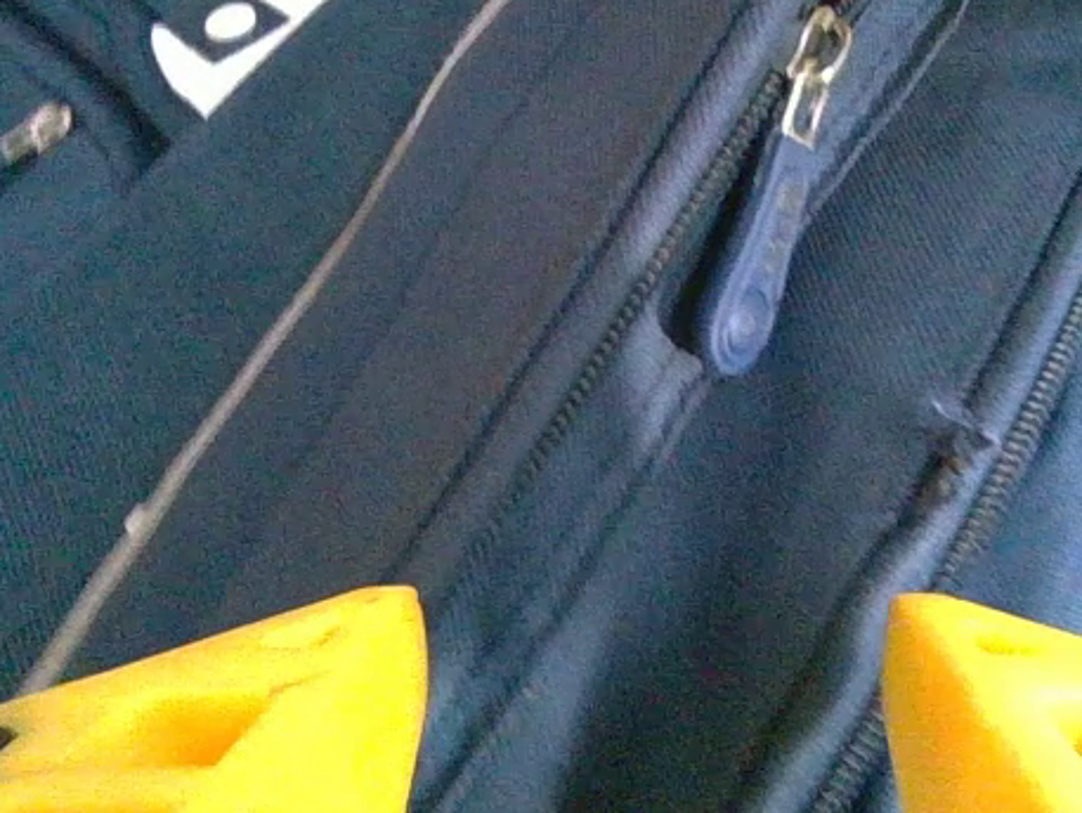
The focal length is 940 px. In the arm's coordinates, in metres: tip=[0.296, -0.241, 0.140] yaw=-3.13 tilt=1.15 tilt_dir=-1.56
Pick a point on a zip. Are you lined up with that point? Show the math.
Zip: at (865, 752)
Spot straight below the gripper: (652, 694)
Error right in the image: about 0.023 m
Error up in the image: about -0.006 m
Image right, in the arm's axes = (cos(yaw), sin(yaw)) = (cos(-3.13), sin(-3.13)) = (-1.000, -0.012)
Image up, in the arm's axes = (-sin(yaw), cos(yaw)) = (0.012, -1.000)
Move = error right * image right + error up * image up = 0.023 * (-1.000, -0.012) + (-0.006) * (0.012, -1.000) = (-0.023, 0.006) m
Target = tip + move = (0.296, -0.241) + (-0.023, 0.006) = (0.273, -0.235) m
Length of the move = sqrt((-0.023)^2 + 0.006^2) = 0.024 m
Lined up (within 0.02 m)? 0.024 >= 0.02, so no
